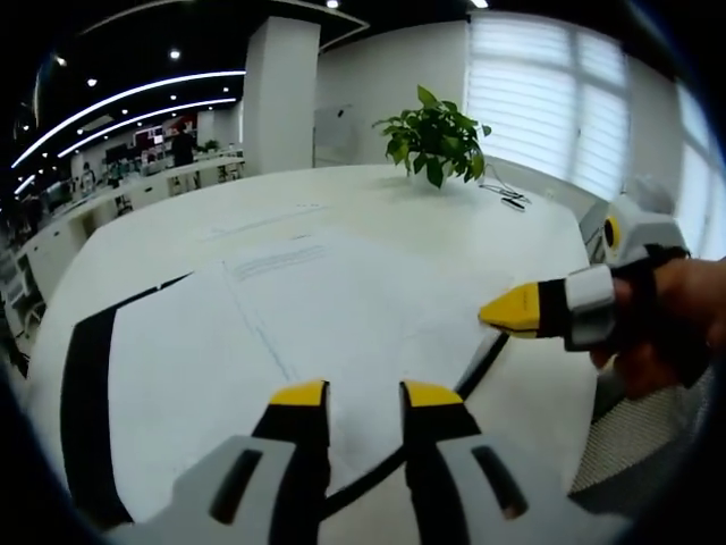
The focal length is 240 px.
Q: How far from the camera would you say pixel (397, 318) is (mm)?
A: Close to 216 millimeters.
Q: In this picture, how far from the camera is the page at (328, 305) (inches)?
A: I'd estimate 8.8 inches.
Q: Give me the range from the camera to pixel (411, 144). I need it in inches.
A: Somewhere near 27.5 inches.
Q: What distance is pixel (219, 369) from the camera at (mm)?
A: The depth is 152 millimeters.
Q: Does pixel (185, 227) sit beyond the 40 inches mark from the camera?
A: No.
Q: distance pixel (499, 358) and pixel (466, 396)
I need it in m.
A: Just about 0.059 meters.
